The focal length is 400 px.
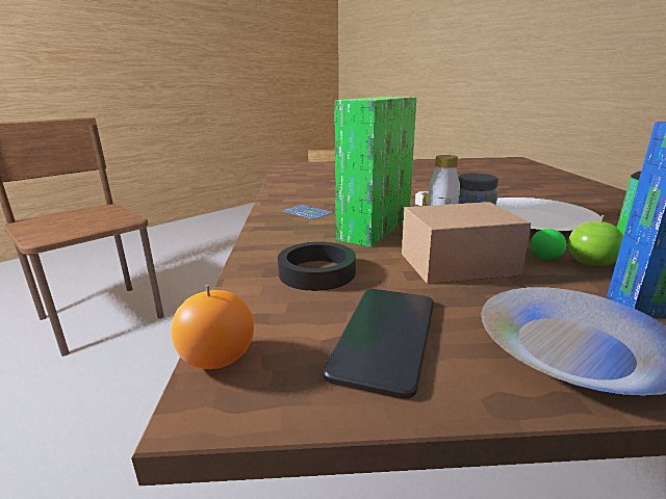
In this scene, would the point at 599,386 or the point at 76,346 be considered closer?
the point at 599,386

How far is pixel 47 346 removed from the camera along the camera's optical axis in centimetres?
162.2

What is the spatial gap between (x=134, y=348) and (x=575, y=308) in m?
1.620

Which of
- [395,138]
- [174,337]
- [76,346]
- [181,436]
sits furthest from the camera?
[76,346]

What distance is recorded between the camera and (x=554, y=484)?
1032 mm

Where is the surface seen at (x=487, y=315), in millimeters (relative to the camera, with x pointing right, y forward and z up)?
(146, 378, -62)

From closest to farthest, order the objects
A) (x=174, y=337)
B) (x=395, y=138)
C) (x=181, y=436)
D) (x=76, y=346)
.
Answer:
(x=181, y=436) → (x=174, y=337) → (x=395, y=138) → (x=76, y=346)

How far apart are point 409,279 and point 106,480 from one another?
106.5cm

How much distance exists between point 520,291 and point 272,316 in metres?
0.262

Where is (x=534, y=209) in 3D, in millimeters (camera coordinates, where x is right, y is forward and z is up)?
(375, 747, 75)

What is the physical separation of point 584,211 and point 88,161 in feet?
6.264

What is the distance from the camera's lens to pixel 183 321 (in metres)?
0.315

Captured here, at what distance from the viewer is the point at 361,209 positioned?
58.1 cm

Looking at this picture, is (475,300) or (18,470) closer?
(475,300)

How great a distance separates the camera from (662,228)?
14.59 inches

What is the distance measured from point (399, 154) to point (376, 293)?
27.5 centimetres

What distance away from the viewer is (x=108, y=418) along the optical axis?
1262mm

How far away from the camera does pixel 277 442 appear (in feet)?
0.885

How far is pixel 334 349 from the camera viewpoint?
0.351 metres

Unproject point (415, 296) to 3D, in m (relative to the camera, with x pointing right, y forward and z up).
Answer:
(0.090, 0.436, -0.052)

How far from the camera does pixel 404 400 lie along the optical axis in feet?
0.996

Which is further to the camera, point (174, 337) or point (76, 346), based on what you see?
point (76, 346)

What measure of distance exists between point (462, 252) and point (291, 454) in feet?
0.999
